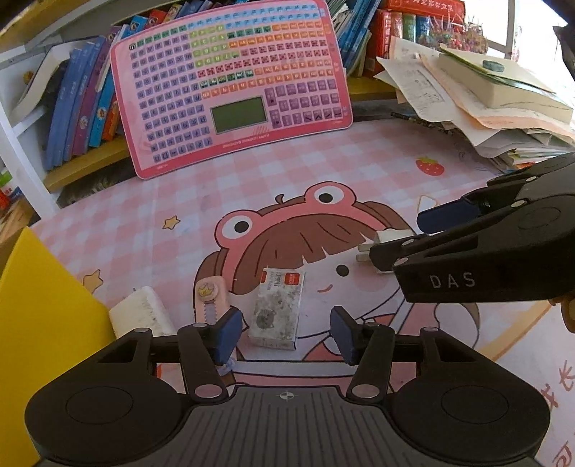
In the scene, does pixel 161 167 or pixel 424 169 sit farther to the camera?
pixel 161 167

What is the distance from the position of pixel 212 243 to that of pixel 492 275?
0.218 meters

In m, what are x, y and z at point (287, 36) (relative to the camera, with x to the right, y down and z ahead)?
(-0.001, -0.289, 0.282)

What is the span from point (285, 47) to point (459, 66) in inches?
9.64

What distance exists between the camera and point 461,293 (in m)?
0.083

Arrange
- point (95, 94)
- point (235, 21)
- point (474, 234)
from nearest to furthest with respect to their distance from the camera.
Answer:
point (474, 234) < point (235, 21) < point (95, 94)

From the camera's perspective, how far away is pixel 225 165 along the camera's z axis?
0.321m

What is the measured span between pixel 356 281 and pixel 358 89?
1.092 ft

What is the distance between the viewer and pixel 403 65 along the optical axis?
323 mm

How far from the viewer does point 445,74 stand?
278mm

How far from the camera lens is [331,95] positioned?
331mm

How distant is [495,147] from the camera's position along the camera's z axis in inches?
9.43

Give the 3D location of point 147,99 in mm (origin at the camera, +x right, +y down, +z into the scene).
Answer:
(-186, -198, 281)

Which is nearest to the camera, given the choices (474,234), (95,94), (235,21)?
(474,234)

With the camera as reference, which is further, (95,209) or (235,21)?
(95,209)

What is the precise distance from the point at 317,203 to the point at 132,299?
0.614 ft

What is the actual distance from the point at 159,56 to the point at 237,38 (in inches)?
4.20

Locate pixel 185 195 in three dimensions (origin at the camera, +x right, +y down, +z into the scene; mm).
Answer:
(-119, -61, 292)

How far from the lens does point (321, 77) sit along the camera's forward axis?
12.48 inches

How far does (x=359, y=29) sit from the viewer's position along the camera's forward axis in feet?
1.093

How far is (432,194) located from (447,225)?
0.342 ft

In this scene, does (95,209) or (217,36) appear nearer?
(217,36)

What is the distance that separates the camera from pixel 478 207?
144mm
